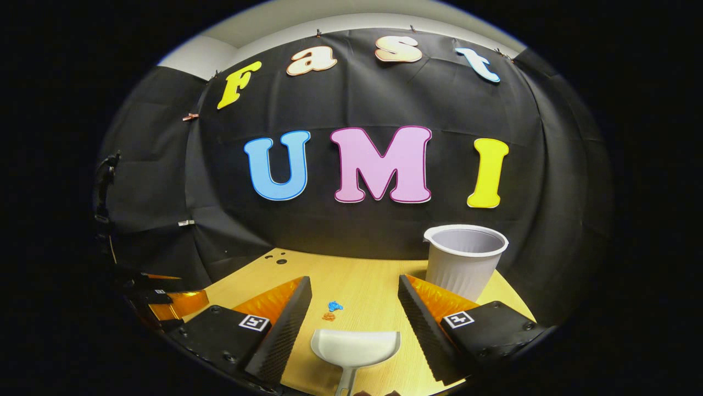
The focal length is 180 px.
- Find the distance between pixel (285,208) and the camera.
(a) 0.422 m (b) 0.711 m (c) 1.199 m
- b
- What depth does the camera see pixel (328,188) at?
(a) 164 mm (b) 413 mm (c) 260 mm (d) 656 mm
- d
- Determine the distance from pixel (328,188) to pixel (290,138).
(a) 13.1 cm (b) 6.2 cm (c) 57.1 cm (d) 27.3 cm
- d
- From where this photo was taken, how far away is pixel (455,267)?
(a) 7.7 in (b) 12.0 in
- b
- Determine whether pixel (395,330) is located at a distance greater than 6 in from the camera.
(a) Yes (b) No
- a
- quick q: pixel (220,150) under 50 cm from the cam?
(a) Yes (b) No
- b
